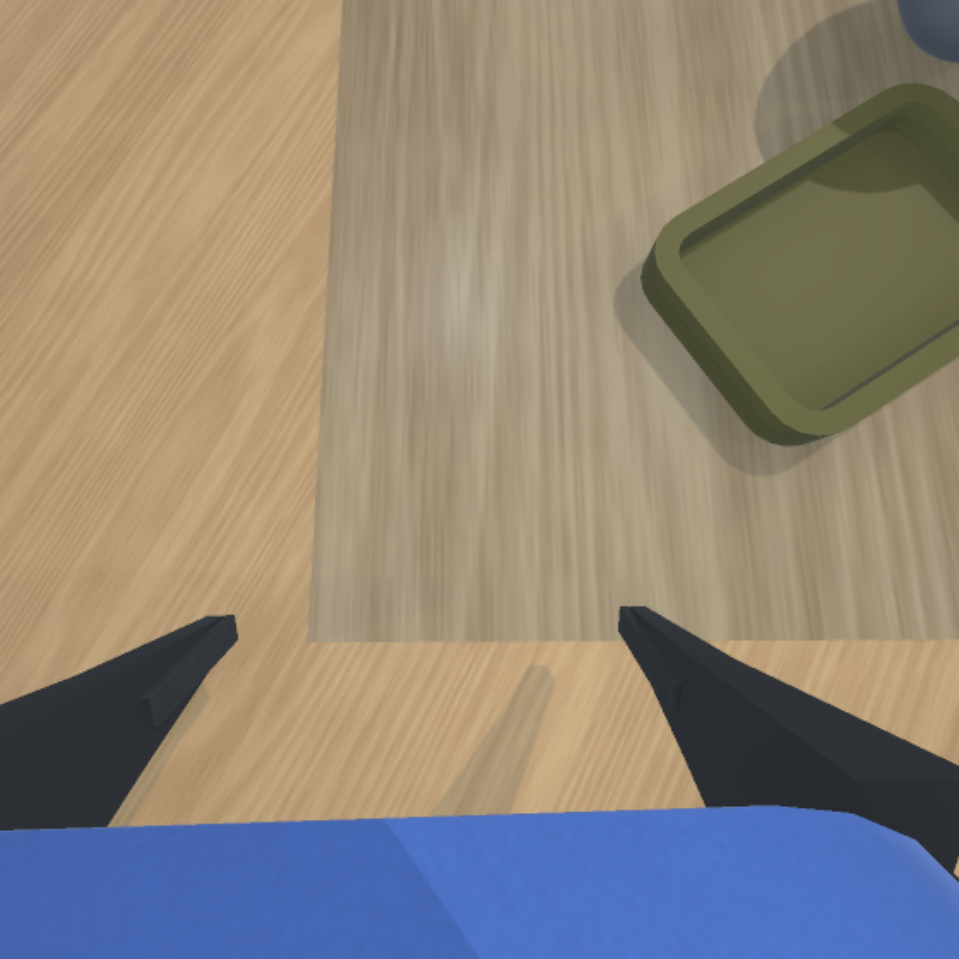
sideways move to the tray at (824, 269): 12.4 cm to the right
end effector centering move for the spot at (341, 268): 3.4 cm to the left, 9.4 cm up
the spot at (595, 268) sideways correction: 5.2 cm to the right
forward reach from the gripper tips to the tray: 5.4 cm
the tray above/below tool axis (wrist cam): 9.0 cm up
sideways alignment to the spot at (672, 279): 7.1 cm to the right
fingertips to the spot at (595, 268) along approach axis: 6.3 cm
